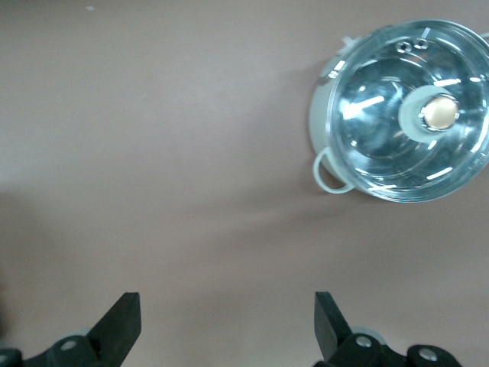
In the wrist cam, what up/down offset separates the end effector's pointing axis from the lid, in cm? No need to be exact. Up by 13 centimeters
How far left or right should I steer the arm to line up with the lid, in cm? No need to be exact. Right by 21 centimeters
